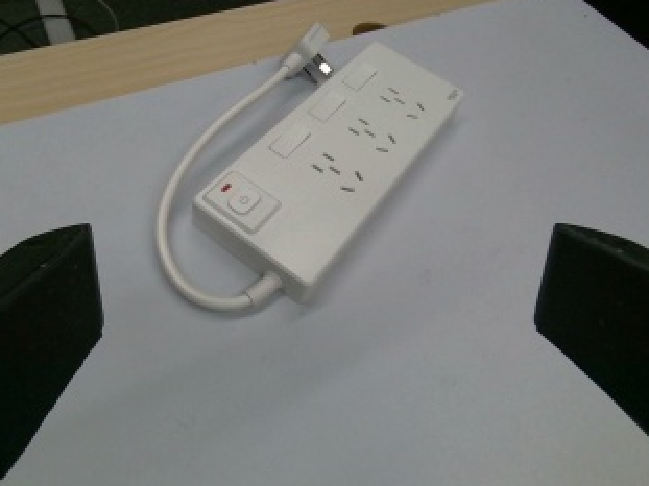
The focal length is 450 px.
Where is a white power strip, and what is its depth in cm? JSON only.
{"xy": [286, 209], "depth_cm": 26.4}
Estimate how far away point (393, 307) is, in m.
0.268
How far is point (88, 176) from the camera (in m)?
0.287
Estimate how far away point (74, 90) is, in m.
0.353
